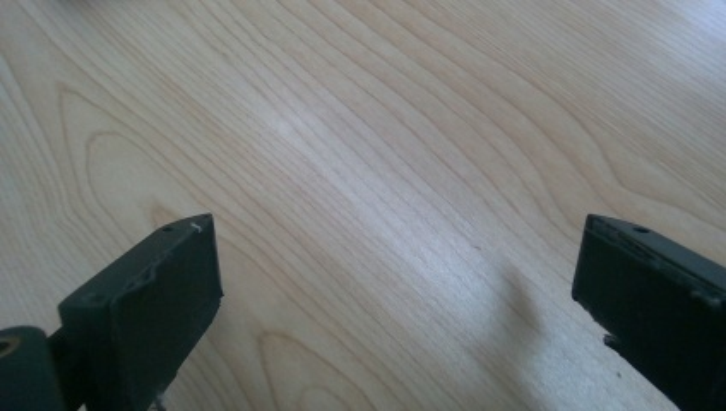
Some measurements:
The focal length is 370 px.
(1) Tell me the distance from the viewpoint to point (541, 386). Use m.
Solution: about 0.106 m
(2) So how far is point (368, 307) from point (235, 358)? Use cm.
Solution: about 4.2 cm
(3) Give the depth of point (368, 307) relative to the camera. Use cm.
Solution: about 11.5 cm
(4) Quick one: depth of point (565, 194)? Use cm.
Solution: about 12.7 cm
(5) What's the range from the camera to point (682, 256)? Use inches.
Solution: about 2.7 in
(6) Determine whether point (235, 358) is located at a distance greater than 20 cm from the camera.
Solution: no
